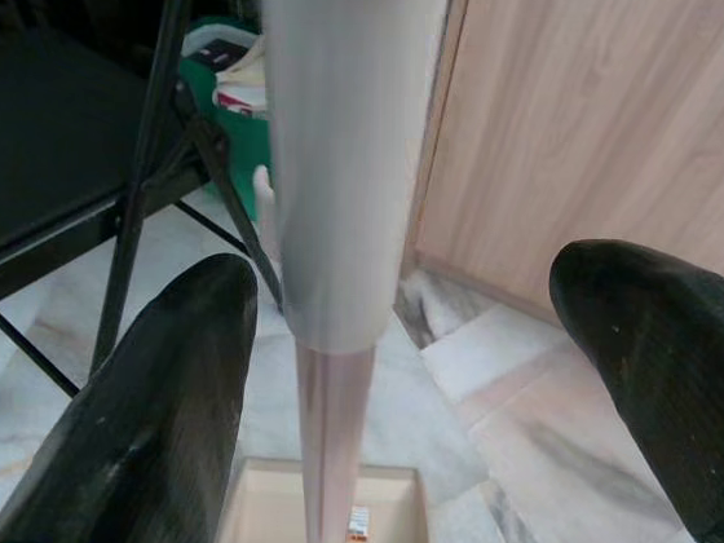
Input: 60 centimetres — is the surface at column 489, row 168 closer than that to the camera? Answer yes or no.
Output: No
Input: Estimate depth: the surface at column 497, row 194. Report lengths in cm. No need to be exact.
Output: 75 centimetres
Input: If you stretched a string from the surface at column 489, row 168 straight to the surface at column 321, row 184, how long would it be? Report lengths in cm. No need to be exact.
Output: 69 centimetres
